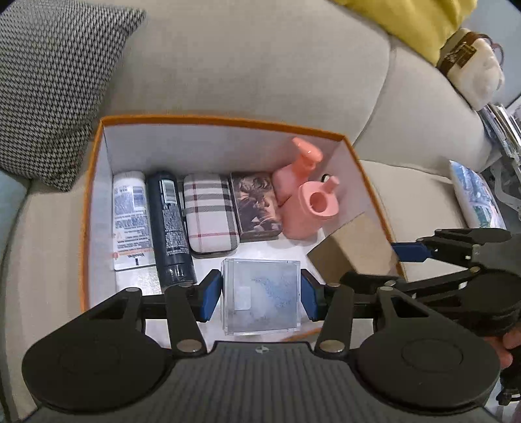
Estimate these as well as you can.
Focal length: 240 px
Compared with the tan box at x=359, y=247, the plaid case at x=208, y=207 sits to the left in the photo.
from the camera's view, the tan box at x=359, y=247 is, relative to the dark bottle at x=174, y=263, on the right.
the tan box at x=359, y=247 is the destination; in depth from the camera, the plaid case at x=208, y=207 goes closer
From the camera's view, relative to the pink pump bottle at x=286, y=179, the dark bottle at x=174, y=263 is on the left.
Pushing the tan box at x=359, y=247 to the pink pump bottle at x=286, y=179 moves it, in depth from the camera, farther
